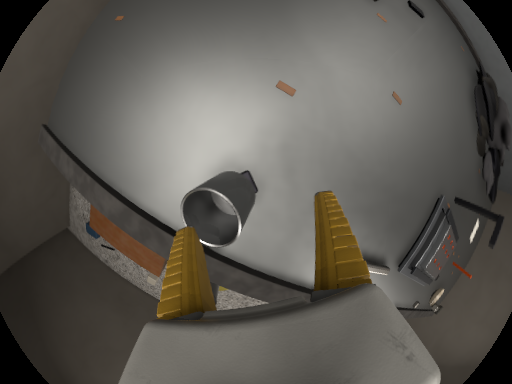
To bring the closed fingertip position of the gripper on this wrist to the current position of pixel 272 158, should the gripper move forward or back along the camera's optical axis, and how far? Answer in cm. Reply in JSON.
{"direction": "forward", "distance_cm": 13.3}

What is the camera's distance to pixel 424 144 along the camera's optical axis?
0.29m

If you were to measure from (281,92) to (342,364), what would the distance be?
0.33 m

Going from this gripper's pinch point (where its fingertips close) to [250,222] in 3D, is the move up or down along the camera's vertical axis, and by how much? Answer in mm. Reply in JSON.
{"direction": "down", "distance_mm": 29}

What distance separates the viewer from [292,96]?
26.9cm

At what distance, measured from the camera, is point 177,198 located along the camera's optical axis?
311 millimetres

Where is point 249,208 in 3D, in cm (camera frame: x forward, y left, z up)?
(24.8, 1.0, -2.4)

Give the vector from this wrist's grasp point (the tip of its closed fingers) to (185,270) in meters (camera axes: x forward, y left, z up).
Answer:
(-0.078, 0.042, -0.016)

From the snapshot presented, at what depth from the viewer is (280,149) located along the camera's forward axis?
0.29m

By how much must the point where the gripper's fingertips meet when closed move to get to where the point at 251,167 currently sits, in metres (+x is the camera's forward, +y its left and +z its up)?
(0.135, 0.008, 0.074)

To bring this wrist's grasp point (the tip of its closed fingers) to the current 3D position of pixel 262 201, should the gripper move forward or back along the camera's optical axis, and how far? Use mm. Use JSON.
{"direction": "forward", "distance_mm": 152}

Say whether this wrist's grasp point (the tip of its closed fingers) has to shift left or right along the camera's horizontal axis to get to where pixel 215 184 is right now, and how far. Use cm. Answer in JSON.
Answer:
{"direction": "left", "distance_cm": 5.2}

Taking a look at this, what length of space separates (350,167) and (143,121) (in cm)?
42.8

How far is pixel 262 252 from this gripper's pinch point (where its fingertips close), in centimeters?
20.7

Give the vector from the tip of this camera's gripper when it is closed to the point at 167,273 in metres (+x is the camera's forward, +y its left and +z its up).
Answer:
(-0.080, 0.054, -0.020)

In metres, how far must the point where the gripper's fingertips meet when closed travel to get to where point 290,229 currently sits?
0.19

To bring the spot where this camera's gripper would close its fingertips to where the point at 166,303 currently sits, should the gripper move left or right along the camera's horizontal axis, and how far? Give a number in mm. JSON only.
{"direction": "left", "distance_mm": 43}

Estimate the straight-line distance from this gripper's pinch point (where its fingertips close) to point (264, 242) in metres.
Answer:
0.19

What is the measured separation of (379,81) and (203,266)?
1.531ft

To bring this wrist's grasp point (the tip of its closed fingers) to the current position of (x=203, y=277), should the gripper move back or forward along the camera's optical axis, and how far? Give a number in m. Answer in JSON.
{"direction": "back", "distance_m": 0.070}
